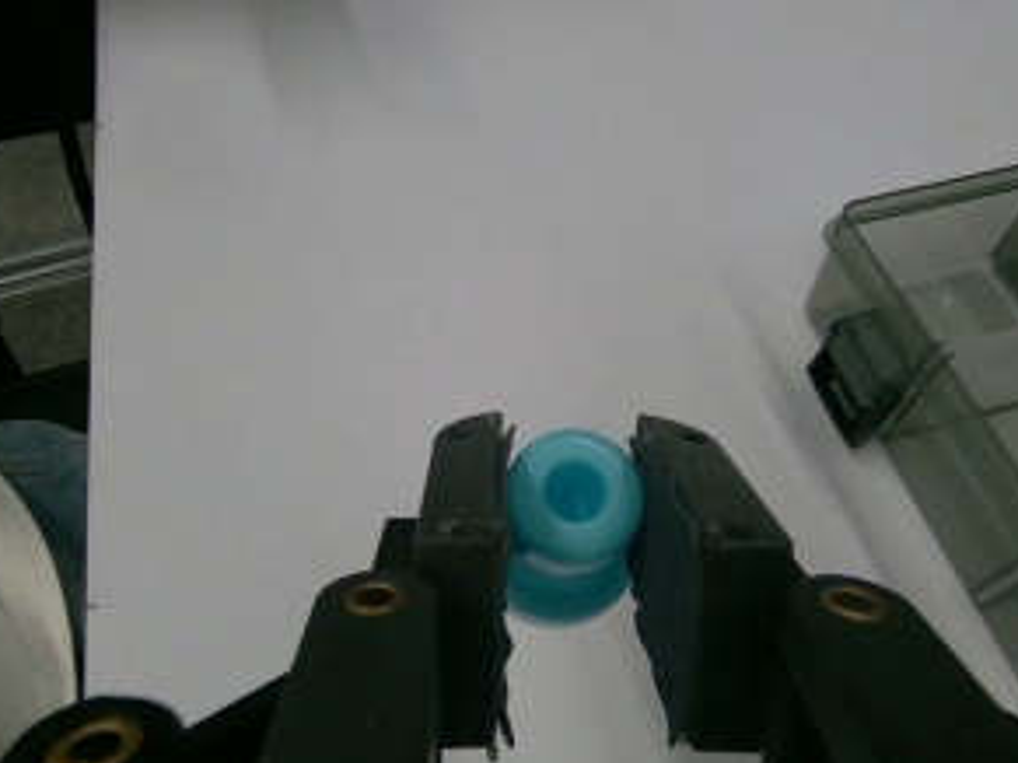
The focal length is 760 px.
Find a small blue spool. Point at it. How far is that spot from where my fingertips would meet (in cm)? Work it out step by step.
Where the fingertips would meet: at (552, 464), depth ≈ 11.2 cm
Small blue spool: at (571, 474), depth ≈ 9.6 cm
Forward = object depth − fingertip depth = 9.6 − 11.2 = -1.6 cm
Right of the fingertips ≈ 0.1 cm
Down from the fingertips ≈ 0.0 cm
Straight-line distance = √(forward² + right² + down²) = √((-1.6)² + 0.1² + 0.0²) = 1.6 cm
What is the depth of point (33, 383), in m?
0.459
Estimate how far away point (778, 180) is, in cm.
26.4
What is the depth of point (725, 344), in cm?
23.0
